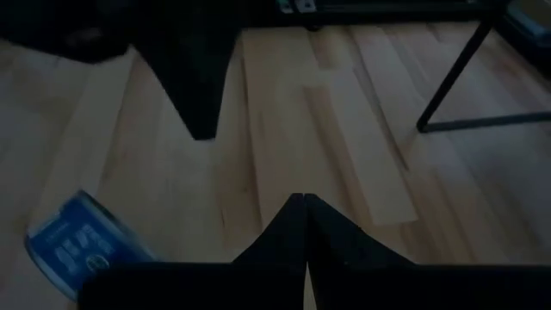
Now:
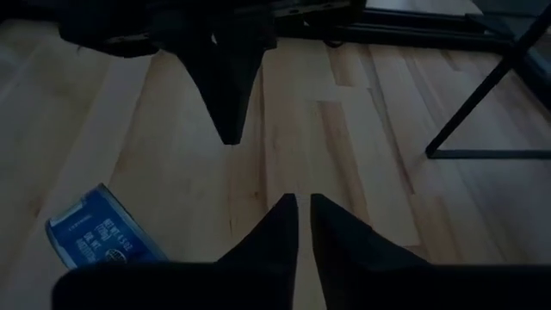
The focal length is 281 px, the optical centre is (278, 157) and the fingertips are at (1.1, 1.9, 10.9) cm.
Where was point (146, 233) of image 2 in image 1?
[132, 237]
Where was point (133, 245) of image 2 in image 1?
[116, 249]
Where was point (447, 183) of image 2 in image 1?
[441, 156]
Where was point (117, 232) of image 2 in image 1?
[97, 237]
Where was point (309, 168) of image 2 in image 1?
[299, 155]
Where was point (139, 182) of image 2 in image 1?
[128, 189]
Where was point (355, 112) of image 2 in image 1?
[341, 94]
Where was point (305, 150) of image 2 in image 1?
[293, 137]
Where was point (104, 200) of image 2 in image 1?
[81, 206]
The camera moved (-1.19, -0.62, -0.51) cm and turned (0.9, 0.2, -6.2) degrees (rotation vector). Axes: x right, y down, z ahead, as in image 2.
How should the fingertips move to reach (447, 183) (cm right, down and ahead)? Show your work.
In image 1: (441, 156)
Lens distortion: small
Without the rotation = (441, 156) rotated by (-0.9, -0.2, 6.2) degrees = (439, 178)
Disparity in x = 439 − 447 = -8 px, too small to triangulate
Depth ≈ 28.3 cm
Right of the camera ≈ 17.3 cm
Down from the camera ≈ 2.7 cm
Offset = (right, down, depth) − fingertips = (17.3, 2.7, 28.3) − (1.1, 1.9, 10.9) = (16.2, 0.8, 17.4) cm
If I closed now, would that point be between the fingertips? no
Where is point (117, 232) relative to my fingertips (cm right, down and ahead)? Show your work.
In image 1: (97, 237)
Lens distortion: small
Without the rotation = (97, 237) rotated by (-0.9, -0.2, 6.2) degrees = (87, 222)
Disparity in x = 87 − 117 = -30 px
Pixels from centre = 87 − 278 = -191 px
Depth = (focal length × move right − pixels from centre × move ahead) / disparity = (281 × (-1.19) − (-191) × (-0.51)) / (-30) = (-334.39 − 97.41) / (-30) = -431.8 / (-30) = 14.4 cm
Right of the camera = (x − centre x) × depth / focal length = (117 − 278) × 14.4 / 281 = -8.3 cm
Down from the camera = (y − centre y) × depth / focal length = (232 − 157) × 14.4 / 281 = 3.8 cm
Offset = (right, down, depth) − fingertips = (-8.3, 3.8, 14.4) − (1.1, 1.9, 10.9) = (-9.4, 1.9, 3.5) cm
If I closed now, would that point be between the fingertips? no
